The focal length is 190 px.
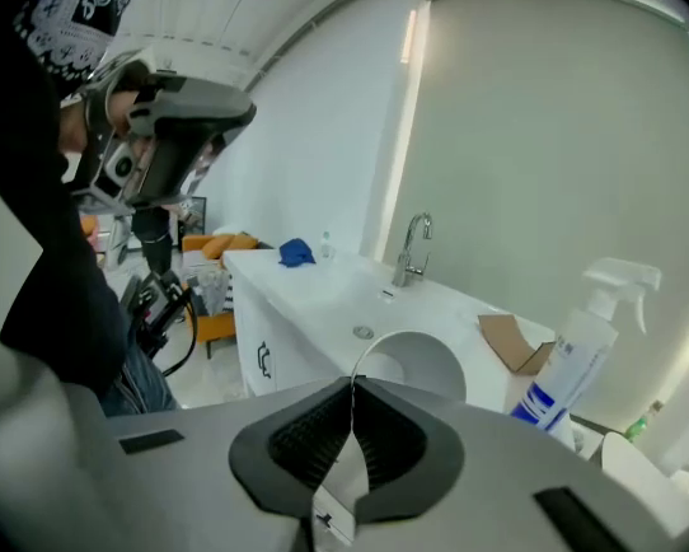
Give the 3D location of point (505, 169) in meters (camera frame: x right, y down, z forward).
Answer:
(0.608, -0.415, 0.536)

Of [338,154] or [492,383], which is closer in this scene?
[492,383]

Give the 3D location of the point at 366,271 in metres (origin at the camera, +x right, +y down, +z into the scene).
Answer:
(0.091, -0.018, 0.774)

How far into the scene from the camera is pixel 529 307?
1.747 feet

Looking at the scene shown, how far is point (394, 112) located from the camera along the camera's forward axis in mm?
703

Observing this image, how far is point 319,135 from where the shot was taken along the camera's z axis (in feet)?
3.310

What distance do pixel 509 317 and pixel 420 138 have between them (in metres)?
0.857

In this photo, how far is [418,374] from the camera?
4.80 inches

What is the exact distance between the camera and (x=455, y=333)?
0.459m

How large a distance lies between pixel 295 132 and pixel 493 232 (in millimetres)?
1410

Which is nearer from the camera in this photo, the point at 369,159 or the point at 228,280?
the point at 369,159

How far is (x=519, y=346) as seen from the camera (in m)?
0.347

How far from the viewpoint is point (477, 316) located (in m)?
0.489

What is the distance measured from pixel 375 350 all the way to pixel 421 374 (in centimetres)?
4.0

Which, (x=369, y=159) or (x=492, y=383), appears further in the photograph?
(x=369, y=159)

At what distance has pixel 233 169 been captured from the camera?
92.50 inches

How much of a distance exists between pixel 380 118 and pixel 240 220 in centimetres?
198.2
